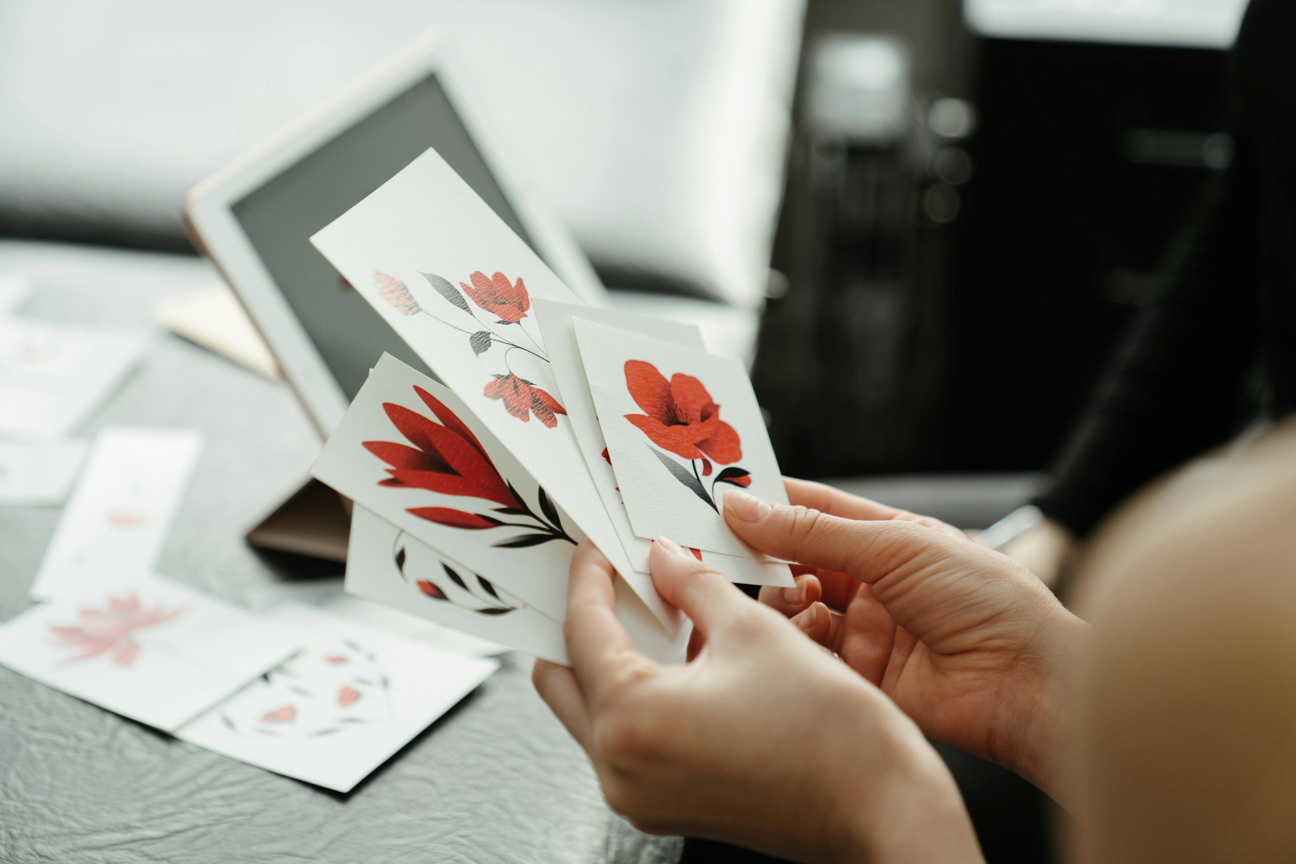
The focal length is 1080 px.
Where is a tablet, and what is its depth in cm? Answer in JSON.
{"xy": [324, 189], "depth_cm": 52.0}
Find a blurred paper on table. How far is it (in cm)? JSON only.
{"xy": [337, 702], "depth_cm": 42.7}
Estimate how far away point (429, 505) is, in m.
0.41
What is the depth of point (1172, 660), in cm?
23.9
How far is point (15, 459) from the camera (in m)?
0.56
